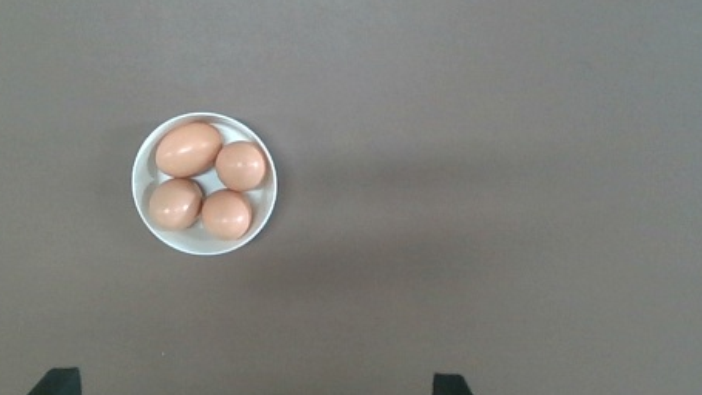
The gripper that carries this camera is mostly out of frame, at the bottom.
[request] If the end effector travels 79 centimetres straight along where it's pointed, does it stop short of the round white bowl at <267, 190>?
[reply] No.
